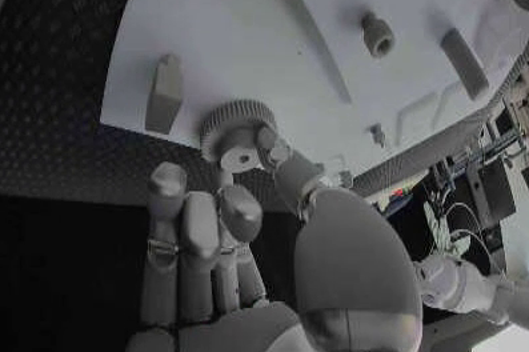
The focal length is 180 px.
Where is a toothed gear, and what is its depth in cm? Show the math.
Position in the image: (251, 115)
Edges: (202, 144), (267, 107)
Span in pixels = sqrt((267 - 202)^2 + (144 - 107)^2) = 75 px
Physical span: about 4.9 cm
Depth = focal length * physical span / span in pixels = 180 * 4.9 / 75 = 11.8 cm
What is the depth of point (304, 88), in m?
0.11
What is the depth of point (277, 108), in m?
0.13
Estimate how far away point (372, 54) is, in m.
0.06
